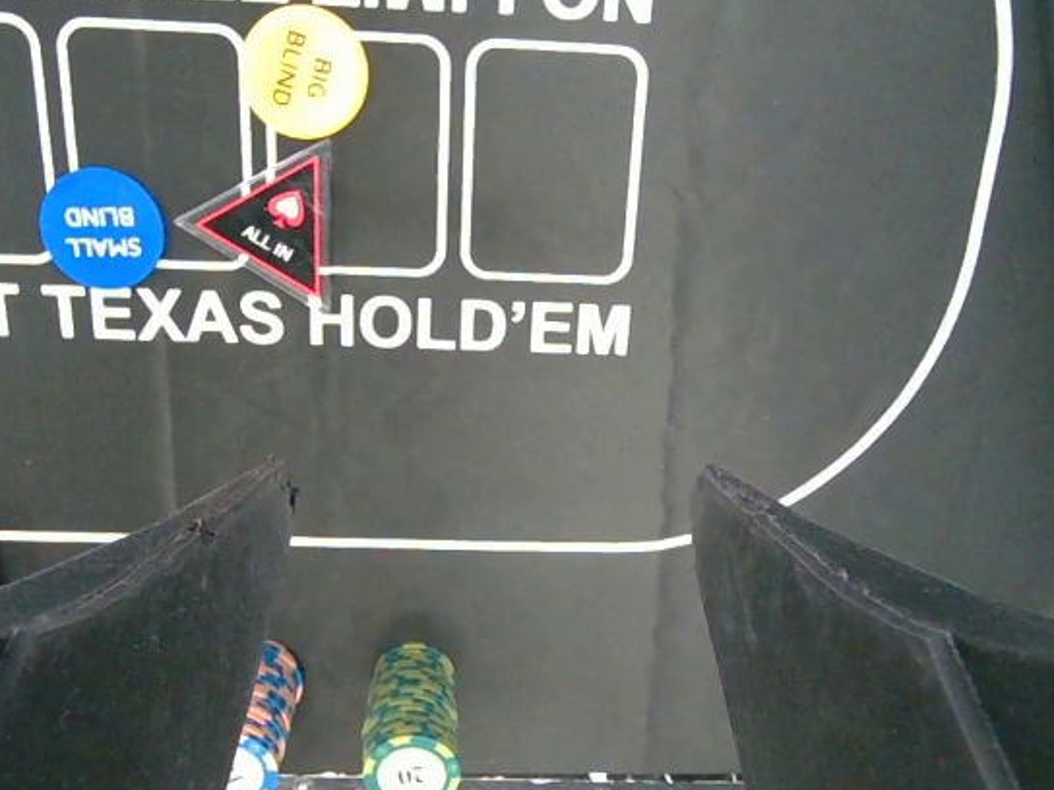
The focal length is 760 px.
The yellow chip seen at (307, 64) measures 4.8 centimetres across.
Relative to the camera, the yellow chip seen at (307, 64) sits at a depth of 29.3 centimetres.
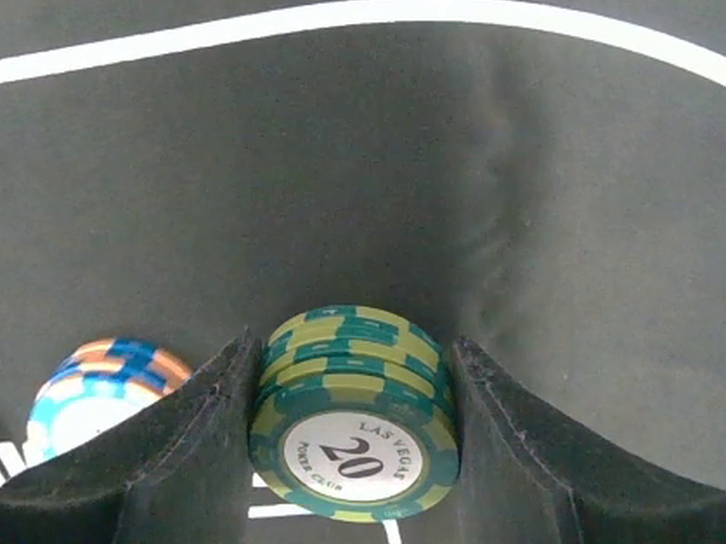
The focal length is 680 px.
The green chip seen at (352, 446) measures 3.7 centimetres across.
Relative to the camera, the green chip seen at (352, 446) sits at a depth of 12.1 centimetres.
